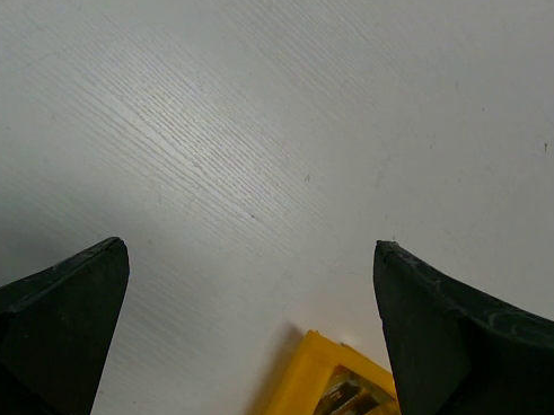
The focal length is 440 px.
> From this vantage point, how far off is the surface at (103, 24)?
1) 12.5 centimetres 2) 130.8 centimetres 3) 27.3 centimetres 4) 59.8 centimetres
3) 27.3 centimetres
> How far are the surface at (432, 43) and the surface at (103, 24) from each other?
1) 17.6 centimetres 2) 38.9 centimetres 3) 26.2 centimetres 4) 57.7 centimetres
3) 26.2 centimetres
> Which of these is closer to the viewer: the surface at (509, 273) or the surface at (177, 118)?
1) the surface at (509, 273) 2) the surface at (177, 118)
2) the surface at (177, 118)
